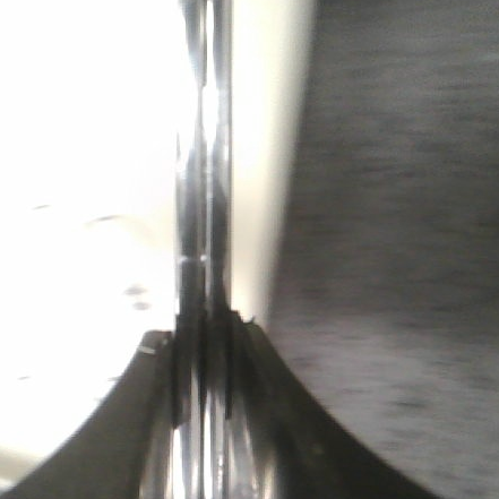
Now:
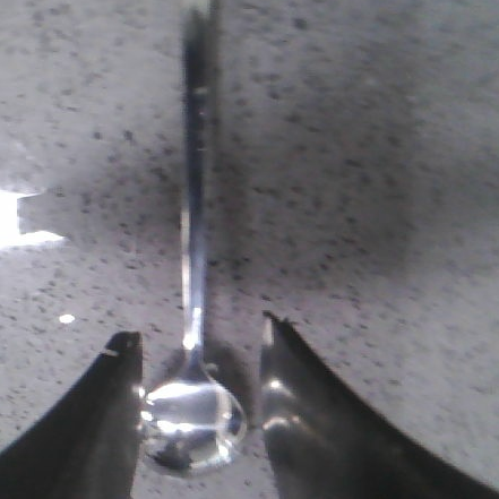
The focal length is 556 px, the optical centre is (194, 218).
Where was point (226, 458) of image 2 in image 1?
out of view
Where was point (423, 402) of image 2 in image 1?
out of view
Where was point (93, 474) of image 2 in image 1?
on the gripper
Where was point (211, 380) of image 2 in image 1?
out of view
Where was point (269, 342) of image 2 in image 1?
on the gripper
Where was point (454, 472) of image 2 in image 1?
on the gripper
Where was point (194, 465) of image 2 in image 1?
out of view
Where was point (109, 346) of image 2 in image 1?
on the gripper
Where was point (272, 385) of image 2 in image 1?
on the gripper
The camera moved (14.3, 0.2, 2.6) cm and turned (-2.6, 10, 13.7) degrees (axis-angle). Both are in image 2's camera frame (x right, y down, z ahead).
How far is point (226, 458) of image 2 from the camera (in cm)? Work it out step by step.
Match in image 1: out of view, so can't triangulate
Depth by eye ≈ 19.3 cm
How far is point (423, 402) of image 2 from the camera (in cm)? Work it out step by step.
Match in image 1: out of view, so can't triangulate
Depth by eye ≈ 19.3 cm
